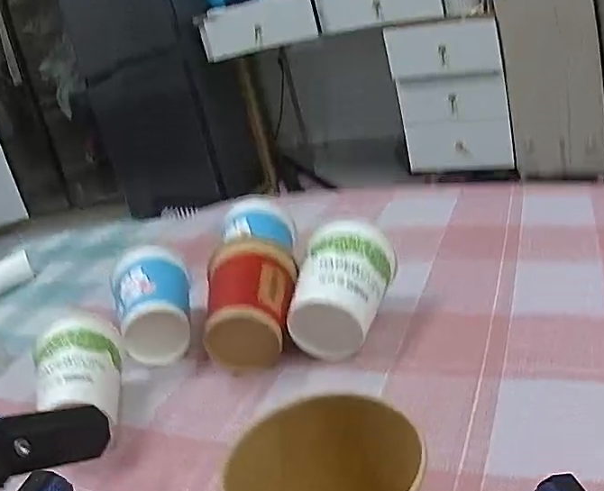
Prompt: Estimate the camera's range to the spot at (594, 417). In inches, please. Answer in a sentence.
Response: It's about 10.6 inches away.

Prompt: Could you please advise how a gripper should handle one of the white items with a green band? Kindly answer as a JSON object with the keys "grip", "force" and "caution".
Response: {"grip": "close the jaws around opposite sides of the body", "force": "gentle", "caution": "avoid crushing the thin wall or knocking over neighbouring items"}

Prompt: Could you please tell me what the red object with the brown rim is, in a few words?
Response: A paper cup

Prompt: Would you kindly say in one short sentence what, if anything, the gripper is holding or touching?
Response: The gripper doesn't appear to be holding anything, though an open brown container is near it at the bottom of the view.

